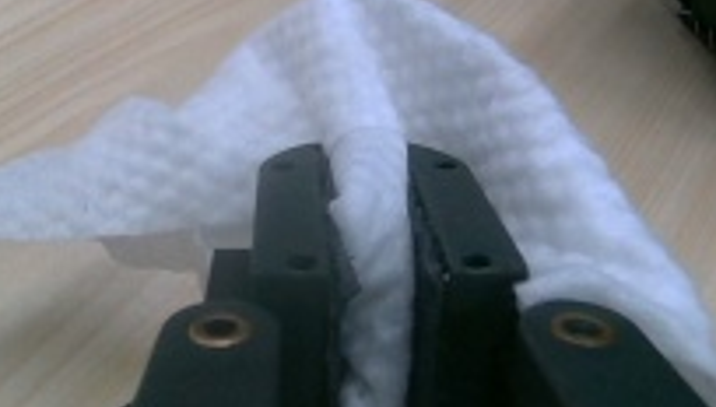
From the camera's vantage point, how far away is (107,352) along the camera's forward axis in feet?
0.47

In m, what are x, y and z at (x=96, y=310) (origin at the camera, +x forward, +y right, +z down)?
(0.148, -0.052, 0.021)

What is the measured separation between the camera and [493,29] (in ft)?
0.76

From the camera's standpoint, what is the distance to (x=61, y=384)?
13.9cm

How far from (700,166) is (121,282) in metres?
0.16

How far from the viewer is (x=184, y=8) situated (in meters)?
0.20

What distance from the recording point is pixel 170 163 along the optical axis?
0.10 m

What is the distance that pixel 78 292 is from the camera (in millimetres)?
149

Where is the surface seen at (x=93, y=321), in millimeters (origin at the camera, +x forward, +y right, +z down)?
(147, -52, 23)

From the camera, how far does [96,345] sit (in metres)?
0.14

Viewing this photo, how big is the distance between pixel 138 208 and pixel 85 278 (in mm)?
56

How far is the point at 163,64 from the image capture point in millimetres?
188

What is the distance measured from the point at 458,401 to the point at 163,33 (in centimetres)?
14.7

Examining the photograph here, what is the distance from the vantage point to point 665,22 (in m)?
0.26

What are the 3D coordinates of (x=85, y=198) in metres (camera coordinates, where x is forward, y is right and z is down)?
(0.103, -0.038, -0.001)
